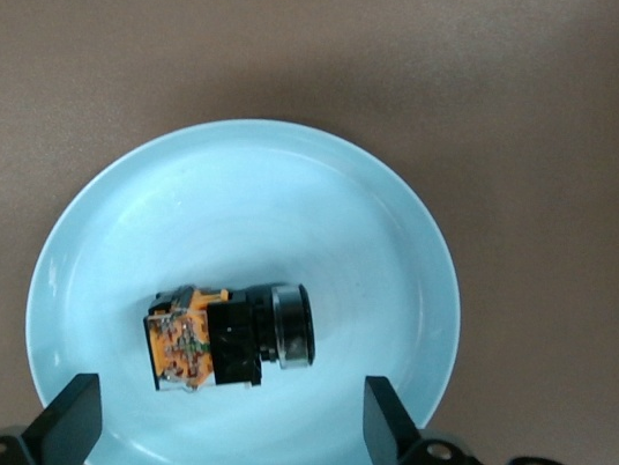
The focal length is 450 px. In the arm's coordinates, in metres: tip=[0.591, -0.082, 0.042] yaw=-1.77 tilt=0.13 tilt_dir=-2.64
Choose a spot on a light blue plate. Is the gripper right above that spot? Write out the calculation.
Light blue plate: at (241, 203)
Spot straight below the gripper: (231, 378)
Error right in the image: about 0.008 m
Error up in the image: about 0.068 m
Image right, in the arm's axes = (cos(yaw), sin(yaw)) = (cos(-1.77), sin(-1.77)) = (-0.198, -0.980)
Image up, in the arm's axes = (-sin(yaw), cos(yaw)) = (0.980, -0.198)
Move = error right * image right + error up * image up = 0.008 * (-0.198, -0.980) + 0.068 * (0.980, -0.198) = (0.065, -0.021) m
New position = tip + move = (0.591, -0.082) + (0.065, -0.021) = (0.656, -0.103) m
Distance to move = sqrt(0.065^2 + (-0.021)^2) = 0.068 m
Lined up (within 0.02 m)? 0.068 >= 0.02, so no
